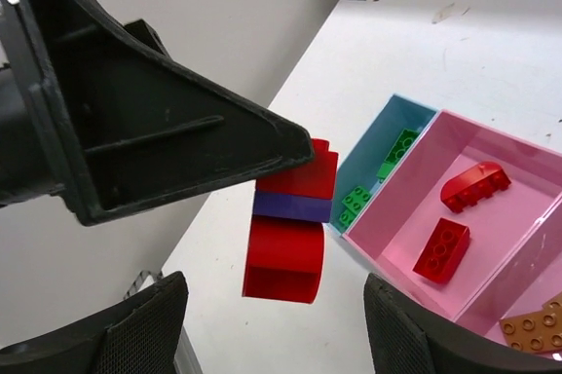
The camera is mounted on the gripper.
Operator: Which of the two, the purple brick located at (274,205) or the red lego brick located at (442,253), is bigger when measured along its longest axis? Tell me briefly.
Robot: The red lego brick is bigger in reality.
